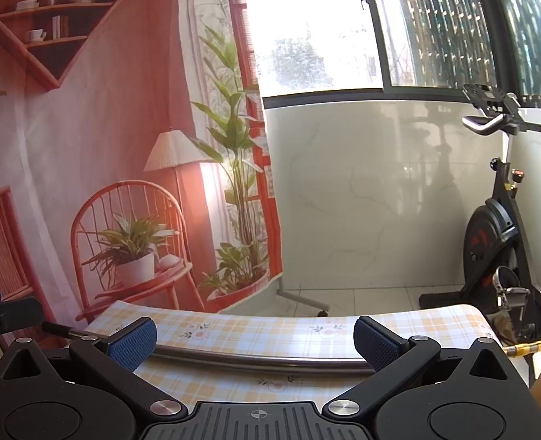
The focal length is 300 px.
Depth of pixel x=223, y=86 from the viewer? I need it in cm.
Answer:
109.0 centimetres
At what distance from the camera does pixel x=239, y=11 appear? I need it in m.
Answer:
1.101 metres
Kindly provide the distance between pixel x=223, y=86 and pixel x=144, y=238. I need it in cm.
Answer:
64.2 centimetres
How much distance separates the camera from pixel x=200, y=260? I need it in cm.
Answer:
109.8 centimetres
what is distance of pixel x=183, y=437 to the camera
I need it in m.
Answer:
0.044 metres
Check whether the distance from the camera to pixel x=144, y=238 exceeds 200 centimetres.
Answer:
no
